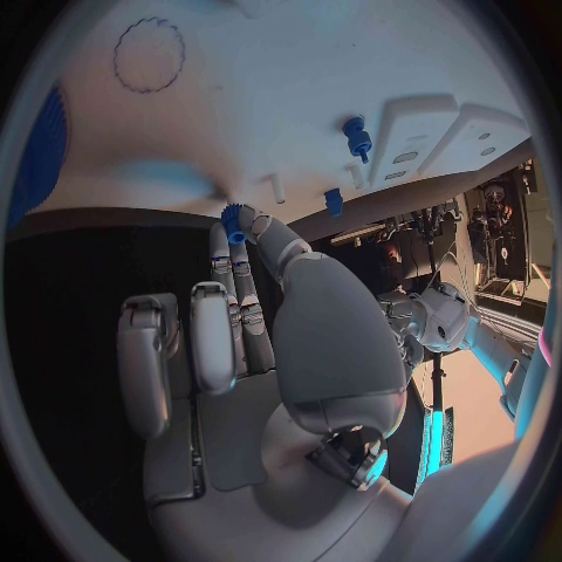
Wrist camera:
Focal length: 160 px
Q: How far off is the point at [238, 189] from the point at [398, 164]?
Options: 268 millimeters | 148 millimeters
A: 148 millimeters
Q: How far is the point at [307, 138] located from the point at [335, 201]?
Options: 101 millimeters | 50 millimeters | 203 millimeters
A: 101 millimeters
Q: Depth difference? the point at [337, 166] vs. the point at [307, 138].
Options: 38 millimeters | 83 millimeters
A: 38 millimeters
